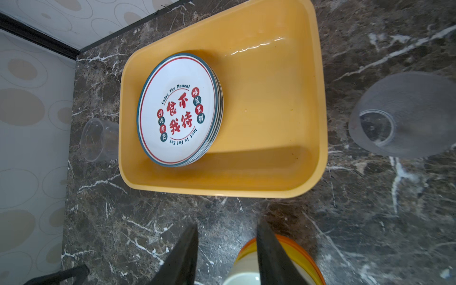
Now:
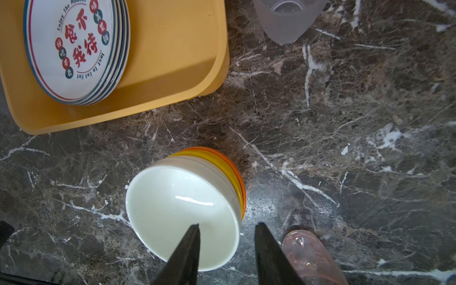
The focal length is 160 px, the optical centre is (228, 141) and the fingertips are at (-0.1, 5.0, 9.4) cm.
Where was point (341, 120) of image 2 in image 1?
[439, 237]
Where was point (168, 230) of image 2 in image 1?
out of view
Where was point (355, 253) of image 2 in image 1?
out of view
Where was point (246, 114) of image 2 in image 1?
[322, 203]
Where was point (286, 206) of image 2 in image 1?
out of view
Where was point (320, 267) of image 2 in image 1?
out of view
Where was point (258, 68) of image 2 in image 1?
[338, 163]
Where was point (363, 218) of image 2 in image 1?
out of view
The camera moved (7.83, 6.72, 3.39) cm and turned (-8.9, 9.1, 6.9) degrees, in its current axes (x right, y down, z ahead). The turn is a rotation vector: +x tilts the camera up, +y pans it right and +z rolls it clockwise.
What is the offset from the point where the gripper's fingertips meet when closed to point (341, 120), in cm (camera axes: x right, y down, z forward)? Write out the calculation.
Match in image 1: (439, 237)
Lens distortion: small, but non-square pixels can throw off triangulation
Depth ≈ 19.6 cm
Right of the camera ≈ 13.9 cm
Down from the camera ≈ -2.4 cm
From the fingertips = (right, down, depth) - fingertips = (13.9, -2.4, 19.6) - (-0.1, 5.0, 9.4) = (14.0, -7.4, 10.2) cm
Is that point where the fingertips would close? no
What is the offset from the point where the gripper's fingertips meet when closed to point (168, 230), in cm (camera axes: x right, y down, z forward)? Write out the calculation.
Match in image 1: out of view, so can't triangulate
Depth ≈ 17.1 cm
Right of the camera ≈ -6.4 cm
Down from the camera ≈ 9.0 cm
From the fingertips = (right, down, depth) - fingertips = (-6.4, 9.0, 17.1) - (-0.1, 5.0, 9.4) = (-6.3, 4.0, 7.7) cm
Is that point where the fingertips would close? no
